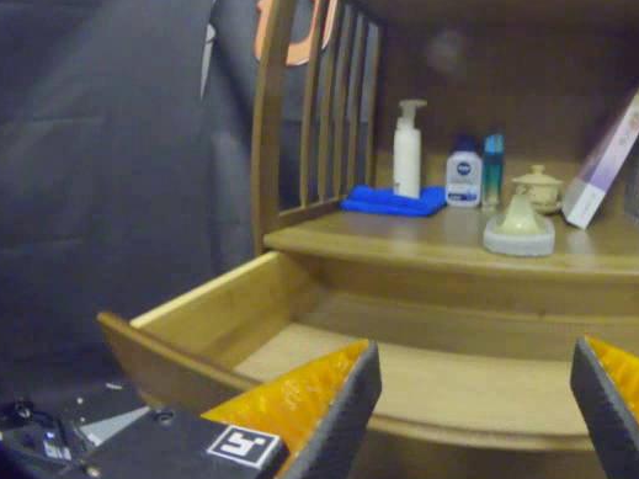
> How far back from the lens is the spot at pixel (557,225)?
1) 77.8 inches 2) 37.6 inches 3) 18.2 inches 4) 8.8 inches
3) 18.2 inches
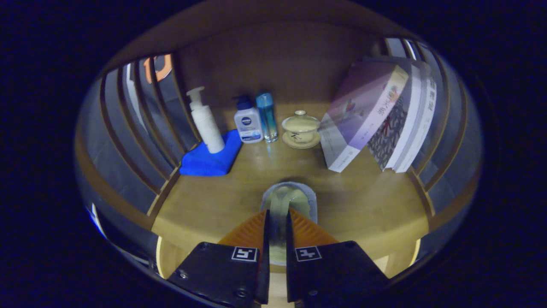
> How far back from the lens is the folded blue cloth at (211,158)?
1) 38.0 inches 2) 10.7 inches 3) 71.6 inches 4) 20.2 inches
2) 10.7 inches
